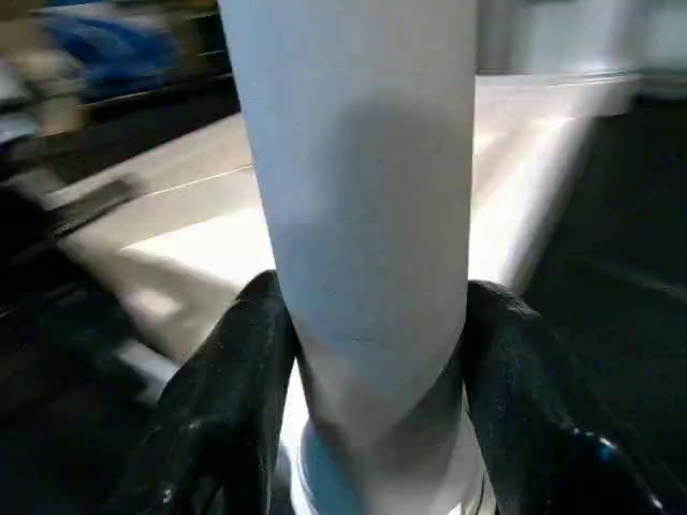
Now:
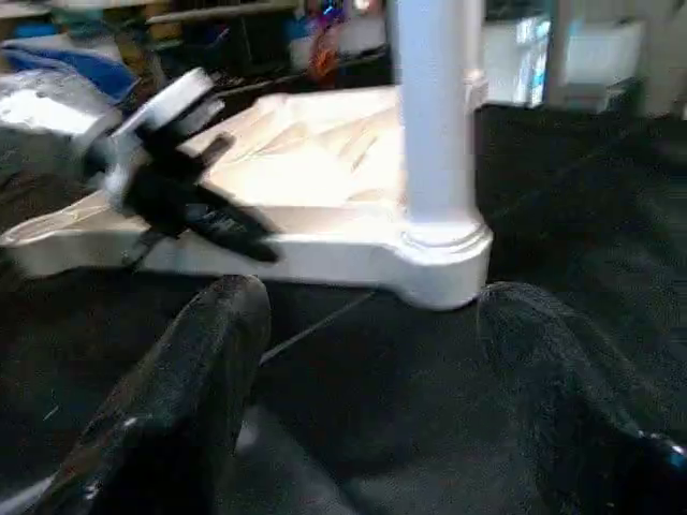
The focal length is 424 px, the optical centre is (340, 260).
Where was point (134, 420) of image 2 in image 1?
on the gripper
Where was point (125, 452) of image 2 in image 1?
on the gripper
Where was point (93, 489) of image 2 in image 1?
on the gripper
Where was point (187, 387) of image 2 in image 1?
on the gripper
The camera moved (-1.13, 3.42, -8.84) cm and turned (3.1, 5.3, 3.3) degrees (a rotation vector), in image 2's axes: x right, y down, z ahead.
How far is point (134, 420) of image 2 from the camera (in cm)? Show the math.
Match in image 1: it moves with the camera, so can't triangulate
Depth by eye ≈ 5.6 cm
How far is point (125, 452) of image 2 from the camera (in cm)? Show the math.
Match in image 1: it moves with the camera, so can't triangulate
Depth by eye ≈ 5.2 cm
